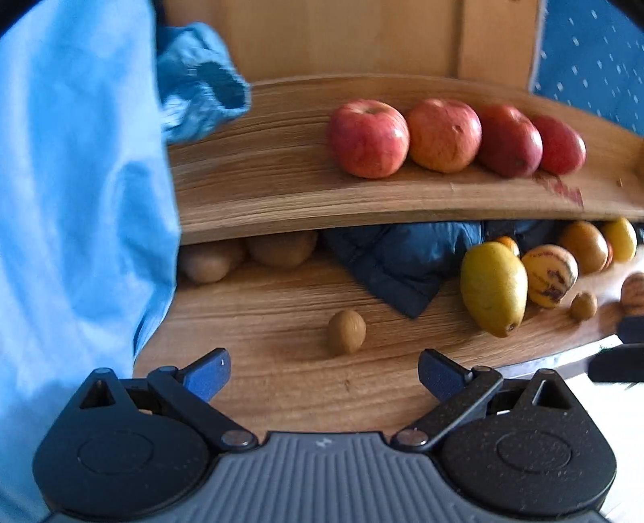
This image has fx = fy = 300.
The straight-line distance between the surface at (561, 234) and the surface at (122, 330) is 39 cm.
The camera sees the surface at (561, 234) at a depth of 22 cm.
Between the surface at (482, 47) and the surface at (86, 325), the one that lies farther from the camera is the surface at (482, 47).
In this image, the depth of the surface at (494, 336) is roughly 20 cm.
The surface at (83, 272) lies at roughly 14 cm from the camera.
